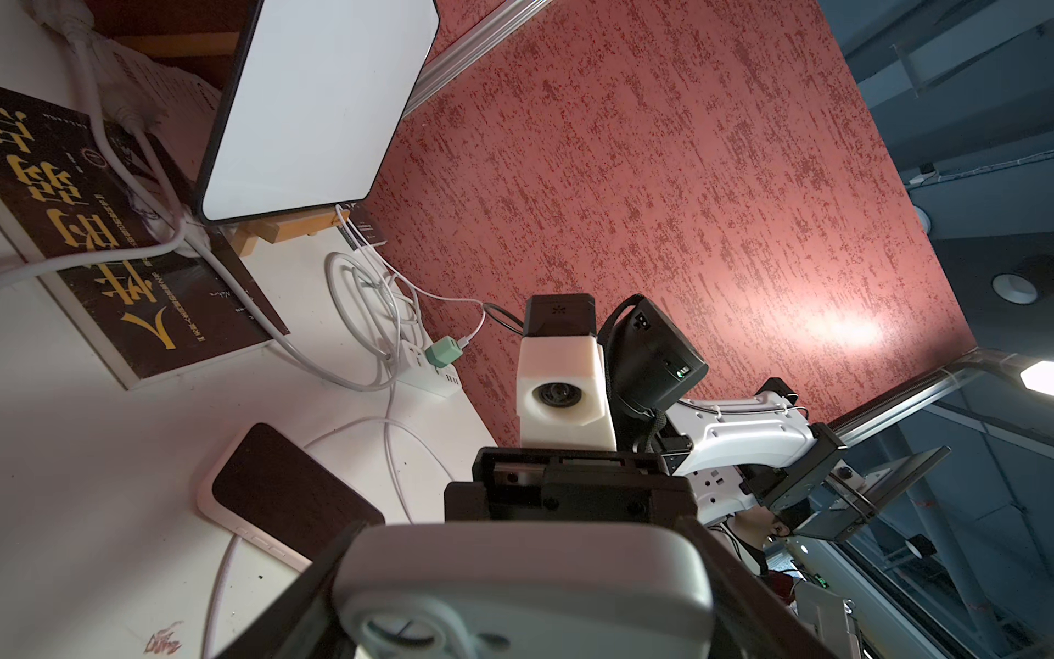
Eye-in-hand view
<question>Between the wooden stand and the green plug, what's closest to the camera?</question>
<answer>The wooden stand.</answer>
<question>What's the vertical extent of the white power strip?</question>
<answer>30 mm.</answer>
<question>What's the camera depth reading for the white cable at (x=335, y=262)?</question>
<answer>540 mm.</answer>
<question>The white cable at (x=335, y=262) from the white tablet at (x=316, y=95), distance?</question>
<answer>244 mm.</answer>
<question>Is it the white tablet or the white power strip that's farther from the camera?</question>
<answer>The white power strip.</answer>
